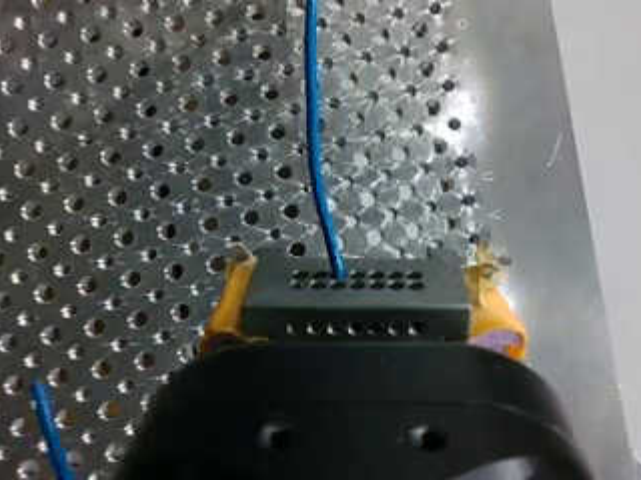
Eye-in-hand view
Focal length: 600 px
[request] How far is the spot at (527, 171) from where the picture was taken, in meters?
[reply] 0.320 m from the camera.
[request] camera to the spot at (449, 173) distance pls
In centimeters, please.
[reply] Looks like 31.7 cm.
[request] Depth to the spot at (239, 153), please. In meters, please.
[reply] 0.315 m or so.
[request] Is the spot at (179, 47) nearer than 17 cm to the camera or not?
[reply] No
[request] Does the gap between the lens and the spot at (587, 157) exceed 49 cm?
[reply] No
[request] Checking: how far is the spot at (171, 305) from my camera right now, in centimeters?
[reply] Roughly 30.8 cm from the viewpoint.
